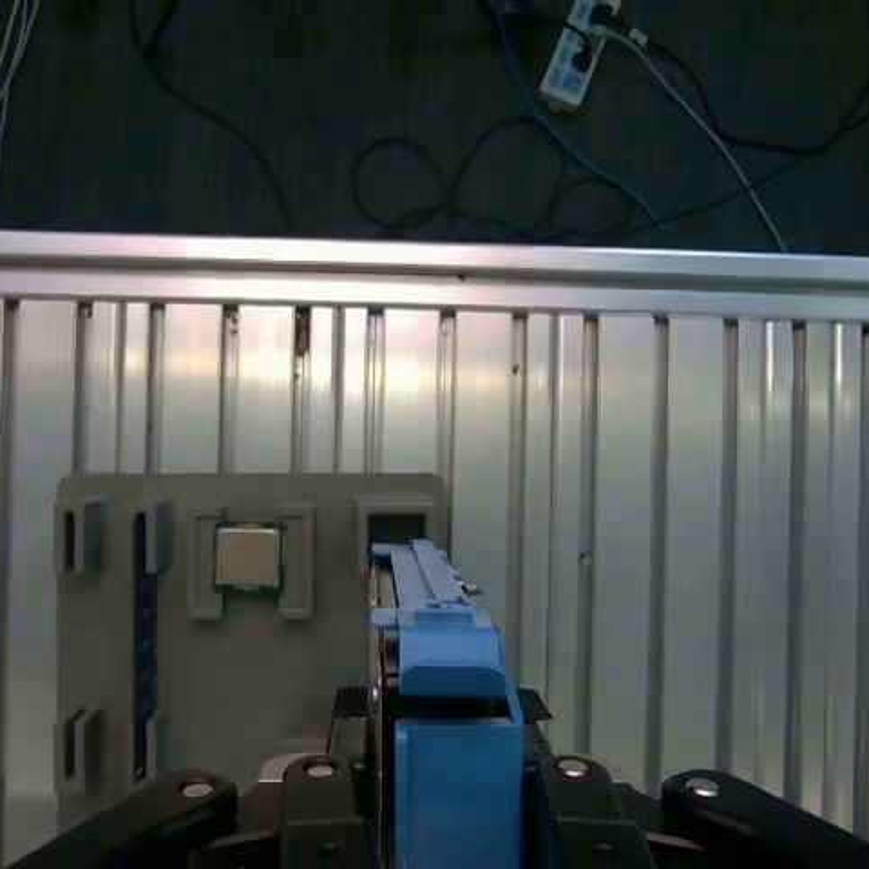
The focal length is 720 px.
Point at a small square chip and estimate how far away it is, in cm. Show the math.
Position in the image: (247, 556)
Edges: (214, 556), (281, 556)
Apparent size = 281 − 214 = 67 px
True size ≈ 3.5 cm
Distance from the camera = focal length × true size / apparent size = 720 × 3.5 / 67 = 37.6 cm
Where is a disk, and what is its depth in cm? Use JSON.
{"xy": [435, 696], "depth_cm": 12.1}
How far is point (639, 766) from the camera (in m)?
0.395
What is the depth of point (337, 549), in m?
0.384
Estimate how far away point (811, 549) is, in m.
0.399
